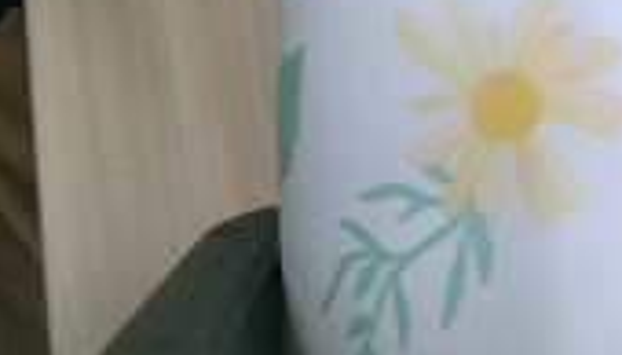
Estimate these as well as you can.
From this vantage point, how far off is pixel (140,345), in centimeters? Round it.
7 centimeters
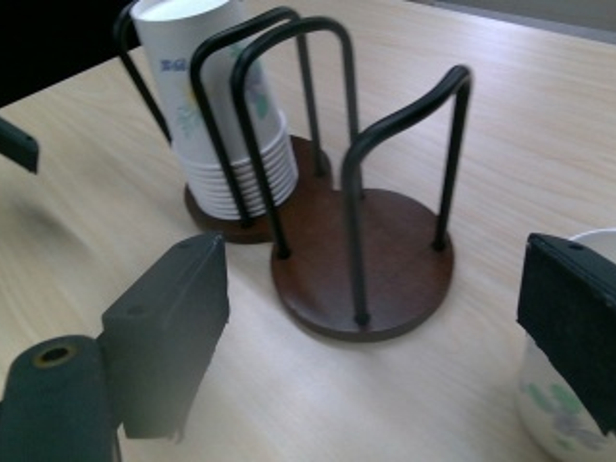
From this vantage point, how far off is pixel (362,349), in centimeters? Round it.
21 centimeters
